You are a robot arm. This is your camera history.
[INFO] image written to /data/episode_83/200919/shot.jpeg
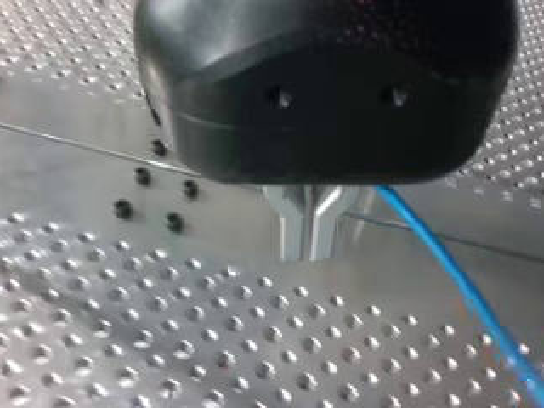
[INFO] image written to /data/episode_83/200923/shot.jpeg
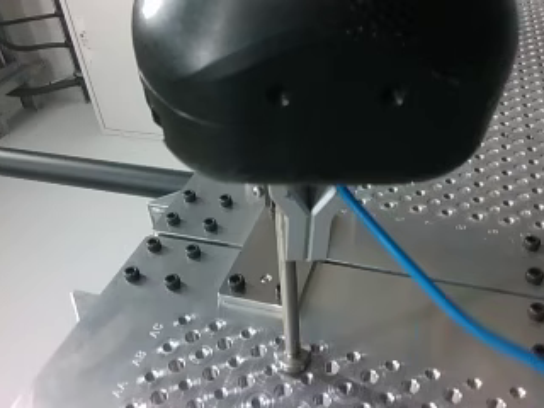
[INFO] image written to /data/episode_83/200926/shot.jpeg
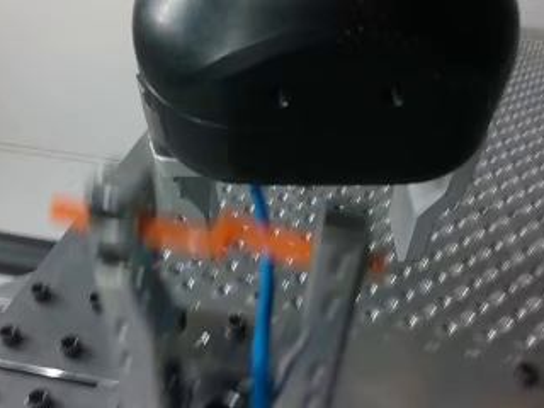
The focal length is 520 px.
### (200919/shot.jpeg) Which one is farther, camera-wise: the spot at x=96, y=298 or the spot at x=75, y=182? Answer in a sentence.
The spot at x=75, y=182 is the more distant one.

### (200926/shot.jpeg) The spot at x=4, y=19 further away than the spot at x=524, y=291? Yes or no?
Yes.

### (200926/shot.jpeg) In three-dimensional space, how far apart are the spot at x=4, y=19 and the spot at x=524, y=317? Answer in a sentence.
I'd say 1.496 m.

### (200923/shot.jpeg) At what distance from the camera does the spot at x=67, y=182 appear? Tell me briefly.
Roughly 0.516 m.

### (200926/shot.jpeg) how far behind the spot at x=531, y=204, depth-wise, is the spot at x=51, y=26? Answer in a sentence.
That's about 1.000 m.

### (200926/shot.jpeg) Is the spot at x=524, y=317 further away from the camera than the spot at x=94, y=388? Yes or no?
Yes.

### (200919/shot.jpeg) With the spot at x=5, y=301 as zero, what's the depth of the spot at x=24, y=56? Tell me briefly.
0.144 m farther.

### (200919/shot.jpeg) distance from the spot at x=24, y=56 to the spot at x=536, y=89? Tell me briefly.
Somewhere around 0.435 m.

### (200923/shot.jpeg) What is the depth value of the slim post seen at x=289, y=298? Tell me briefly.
0.245 m from the camera.

